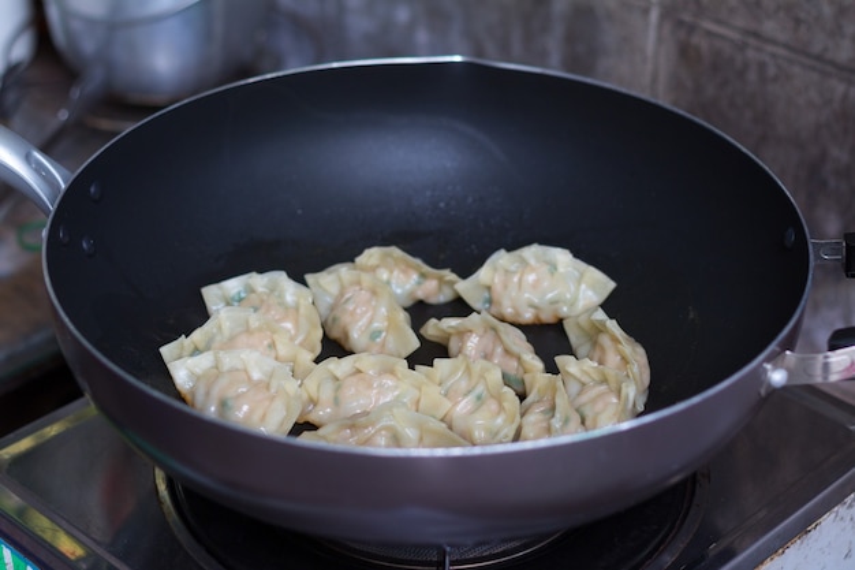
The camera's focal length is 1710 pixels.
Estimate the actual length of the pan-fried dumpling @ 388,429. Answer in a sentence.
The object referred to as the pan-fried dumpling @ 388,429 is roughly 74 mm long.
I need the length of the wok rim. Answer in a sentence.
The length of the wok rim is about 288 mm.
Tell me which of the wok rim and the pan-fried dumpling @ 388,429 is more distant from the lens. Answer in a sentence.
Given the wok rim and the pan-fried dumpling @ 388,429, the farther one from the lens is the pan-fried dumpling.
